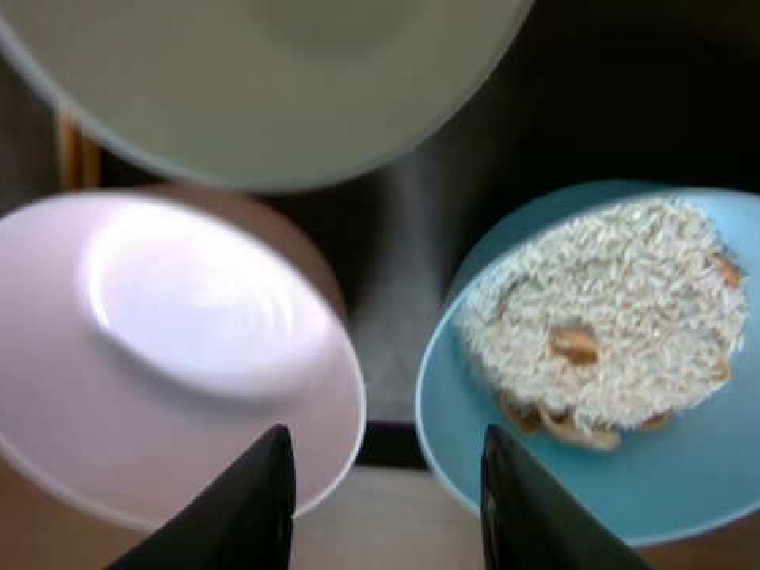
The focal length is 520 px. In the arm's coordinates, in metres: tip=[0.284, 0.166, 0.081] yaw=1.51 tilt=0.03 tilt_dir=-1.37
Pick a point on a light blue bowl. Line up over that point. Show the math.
Light blue bowl: at (691, 474)
Going straight down, the gripper lands at: (389, 272)
Offset right in the image ≈ 0.097 m
Offset up in the image ≈ -0.052 m
Image right, in the arm's axes = (cos(yaw), sin(yaw)) = (cos(1.51), sin(1.51)) = (0.061, 0.998)
Image up, in the arm's axes = (-sin(yaw), cos(yaw)) = (-0.998, 0.061)
Move = offset right * image right + offset up * image up = 0.097 * (0.061, 0.998) + (-0.052) * (-0.998, 0.061) = (0.058, 0.094) m
Goal = tip + move = (0.284, 0.166) + (0.058, 0.094) = (0.342, 0.260) m
Length of the move = sqrt(0.058^2 + 0.094^2) = 0.110 m
Lined up already (within 0.02 m)? 0.110 >= 0.02, so no
